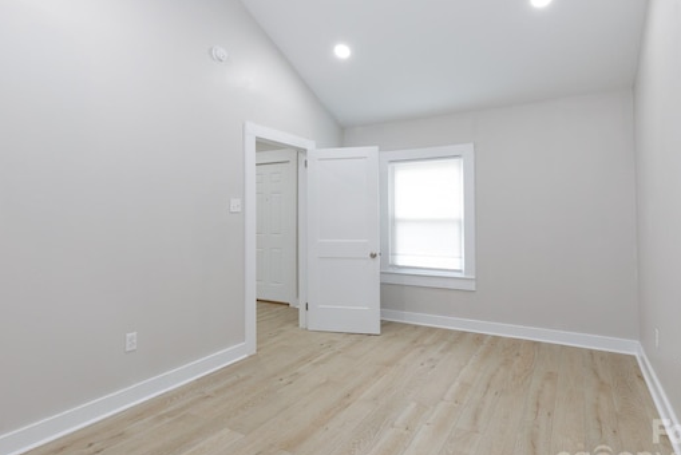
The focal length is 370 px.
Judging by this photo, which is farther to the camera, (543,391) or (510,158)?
(510,158)

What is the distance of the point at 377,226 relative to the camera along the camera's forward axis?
385 centimetres

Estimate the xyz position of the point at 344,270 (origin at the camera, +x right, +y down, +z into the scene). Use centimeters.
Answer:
(5, 45, 396)

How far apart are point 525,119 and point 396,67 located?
1.39m

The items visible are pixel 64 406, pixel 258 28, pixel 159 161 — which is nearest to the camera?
pixel 64 406

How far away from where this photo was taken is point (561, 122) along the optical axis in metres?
3.41

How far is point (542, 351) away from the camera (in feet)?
10.8

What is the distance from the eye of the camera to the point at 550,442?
6.50 ft

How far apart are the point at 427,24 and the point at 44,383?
11.7 feet

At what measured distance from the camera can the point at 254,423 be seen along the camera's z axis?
230 centimetres

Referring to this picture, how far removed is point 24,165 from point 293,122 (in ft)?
7.43

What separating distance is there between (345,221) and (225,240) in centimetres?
128

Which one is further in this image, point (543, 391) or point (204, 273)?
point (204, 273)

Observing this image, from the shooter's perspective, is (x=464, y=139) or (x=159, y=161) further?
(x=464, y=139)

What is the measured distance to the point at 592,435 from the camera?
2.01 metres

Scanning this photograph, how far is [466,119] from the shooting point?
389 cm

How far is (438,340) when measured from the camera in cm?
365

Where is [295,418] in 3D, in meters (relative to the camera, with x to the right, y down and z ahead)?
(-0.27, 1.16, 2.34)

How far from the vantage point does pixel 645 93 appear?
249 centimetres

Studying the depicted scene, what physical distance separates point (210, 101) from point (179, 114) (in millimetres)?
313

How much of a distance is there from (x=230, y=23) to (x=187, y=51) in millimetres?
559

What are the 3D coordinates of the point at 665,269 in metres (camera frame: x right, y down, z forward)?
(1.84, 0.24, 2.00)

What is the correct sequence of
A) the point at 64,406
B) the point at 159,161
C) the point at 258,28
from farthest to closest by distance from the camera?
1. the point at 258,28
2. the point at 159,161
3. the point at 64,406
